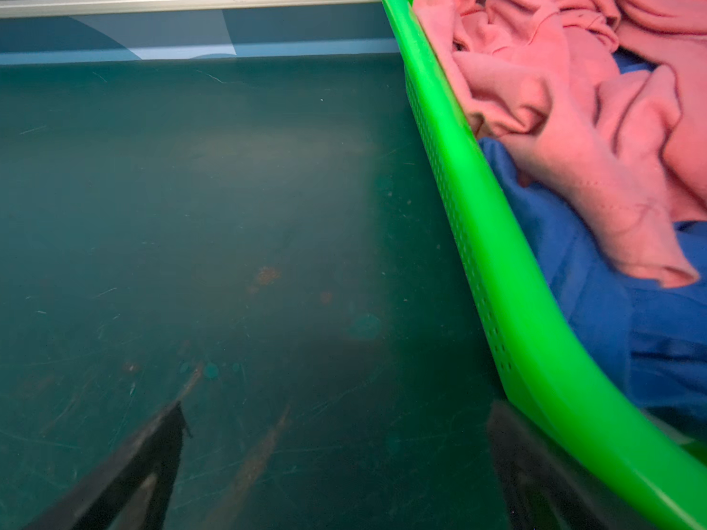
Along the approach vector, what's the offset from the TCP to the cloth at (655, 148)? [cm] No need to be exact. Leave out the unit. 8
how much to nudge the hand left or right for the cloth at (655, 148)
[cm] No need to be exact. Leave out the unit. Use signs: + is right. +15
